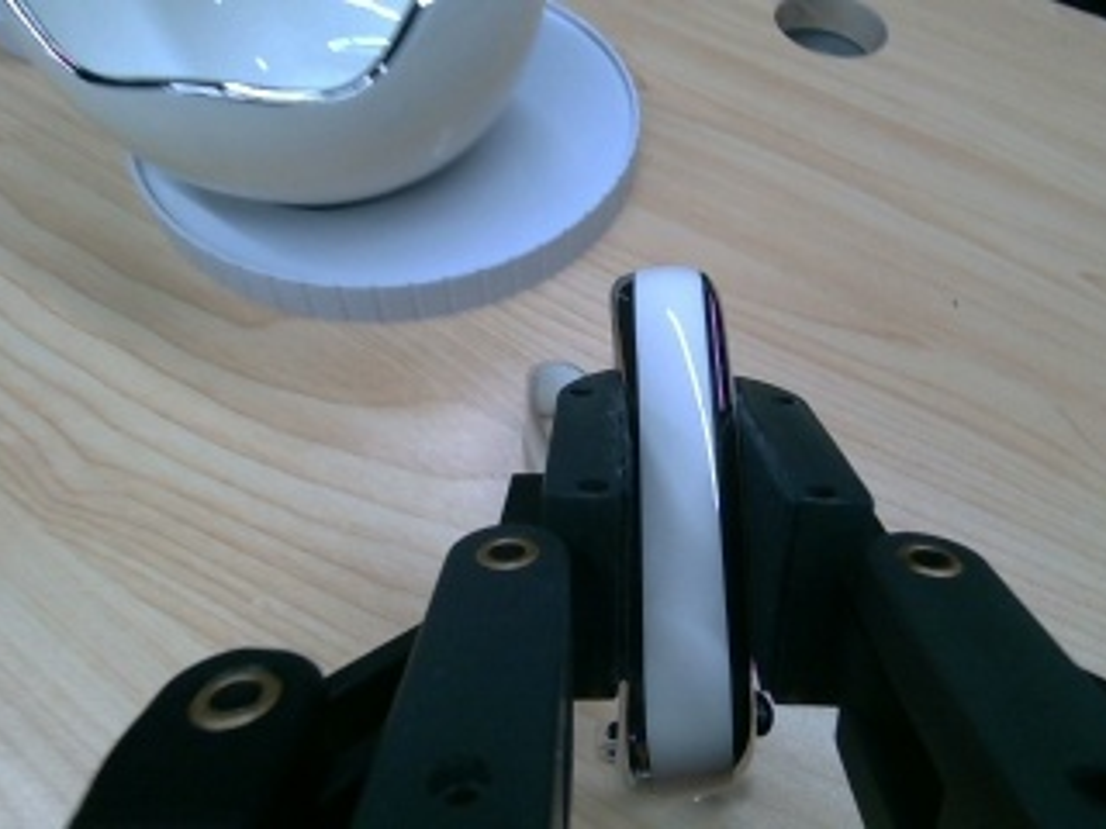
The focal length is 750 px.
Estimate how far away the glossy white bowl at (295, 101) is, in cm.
17.7
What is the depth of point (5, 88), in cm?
26.7
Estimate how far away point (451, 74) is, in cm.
18.2
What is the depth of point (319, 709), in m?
0.060
